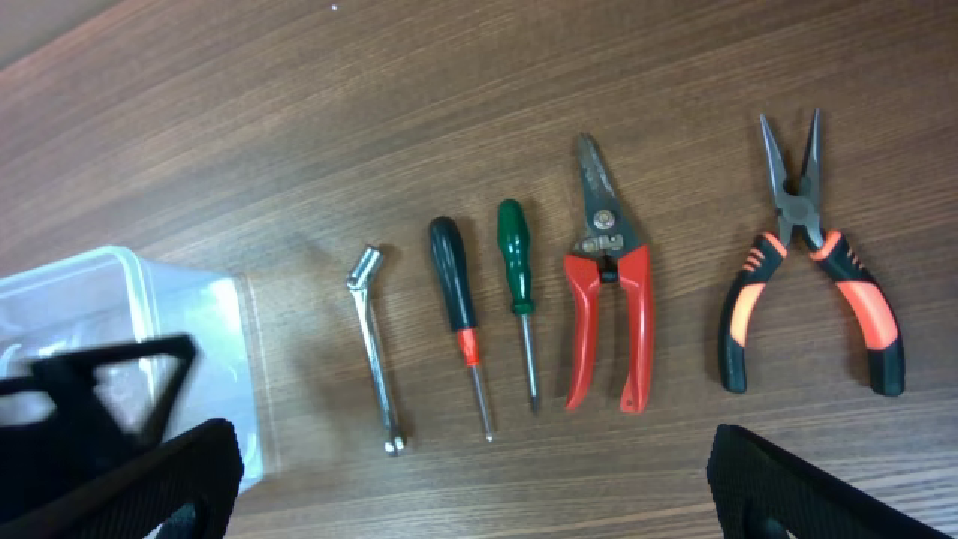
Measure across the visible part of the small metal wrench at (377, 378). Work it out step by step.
Physical size ~ 13.7 cm
Edge pixels: (362, 254), (386, 452)
Apparent size = sqrt((386 - 362)**2 + (452 - 254)**2) = 199 px
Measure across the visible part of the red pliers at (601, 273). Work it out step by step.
Physical size ~ 4.9 cm
Edge pixels: (566, 274), (650, 273)
Apparent size = sqrt((650 - 566)**2 + (274 - 273)**2) = 84 px
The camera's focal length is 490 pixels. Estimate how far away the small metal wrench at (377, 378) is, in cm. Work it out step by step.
Depth = focal length * physical size / apparent size = 490 * 13.7 / 199 = 33.7 cm
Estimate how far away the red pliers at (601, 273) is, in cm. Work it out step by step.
Depth = focal length * physical size / apparent size = 490 * 4.9 / 84 = 28.6 cm
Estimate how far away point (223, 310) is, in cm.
37.8
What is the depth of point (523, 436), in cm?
31.3
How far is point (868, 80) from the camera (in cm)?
27.6
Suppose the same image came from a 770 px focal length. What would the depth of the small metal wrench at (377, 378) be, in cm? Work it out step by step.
Depth = focal length * physical size / apparent size = 770 * 13.7 / 199 = 53.0 cm
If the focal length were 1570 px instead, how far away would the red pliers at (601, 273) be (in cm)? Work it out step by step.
Depth = focal length * physical size / apparent size = 1570 * 4.9 / 84 = 91.6 cm
